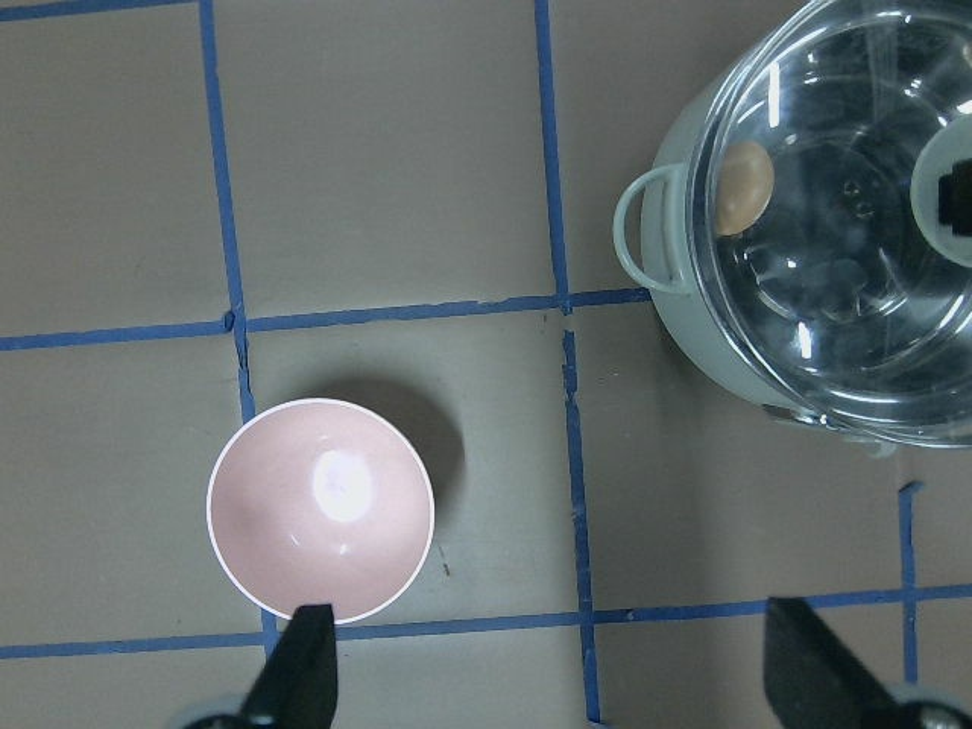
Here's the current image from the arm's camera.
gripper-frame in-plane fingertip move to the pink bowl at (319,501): Left: 0.141 metres, down: 0.082 metres
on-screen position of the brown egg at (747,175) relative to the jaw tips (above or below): Above
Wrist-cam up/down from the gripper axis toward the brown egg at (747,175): Up
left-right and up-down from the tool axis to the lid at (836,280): Right: 0.213 metres, up: 0.080 metres
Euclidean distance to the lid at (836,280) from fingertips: 0.389 metres
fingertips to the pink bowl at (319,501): 0.386 metres
